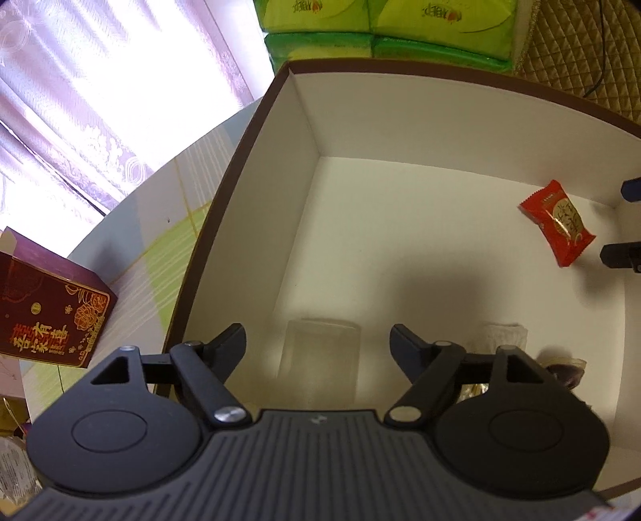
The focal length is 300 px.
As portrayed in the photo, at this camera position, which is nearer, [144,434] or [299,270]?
[144,434]

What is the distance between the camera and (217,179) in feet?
0.996

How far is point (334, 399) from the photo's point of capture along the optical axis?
20.0cm

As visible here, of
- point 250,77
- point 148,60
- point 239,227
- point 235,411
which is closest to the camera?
point 235,411

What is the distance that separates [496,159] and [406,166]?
84 millimetres

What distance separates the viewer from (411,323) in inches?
8.25

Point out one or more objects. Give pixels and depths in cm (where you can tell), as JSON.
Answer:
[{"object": "table", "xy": [160, 225], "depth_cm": 30.0}, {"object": "clear plastic cup", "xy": [319, 363]}, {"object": "dark red gift box", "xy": [48, 321]}]

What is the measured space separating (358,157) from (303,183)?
63 millimetres

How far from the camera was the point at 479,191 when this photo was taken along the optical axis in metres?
0.234

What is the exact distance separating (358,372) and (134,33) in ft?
3.650

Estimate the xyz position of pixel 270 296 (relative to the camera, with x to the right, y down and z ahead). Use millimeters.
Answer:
(-35, 29, 219)

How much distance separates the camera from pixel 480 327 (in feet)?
0.641

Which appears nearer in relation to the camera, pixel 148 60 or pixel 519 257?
pixel 519 257

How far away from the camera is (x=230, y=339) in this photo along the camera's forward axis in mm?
124

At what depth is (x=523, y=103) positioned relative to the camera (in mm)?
149

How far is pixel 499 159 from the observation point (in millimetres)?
211

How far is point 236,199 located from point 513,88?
0.634 feet

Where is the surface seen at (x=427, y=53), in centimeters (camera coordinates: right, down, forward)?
(9.7, -18.0, 20.7)
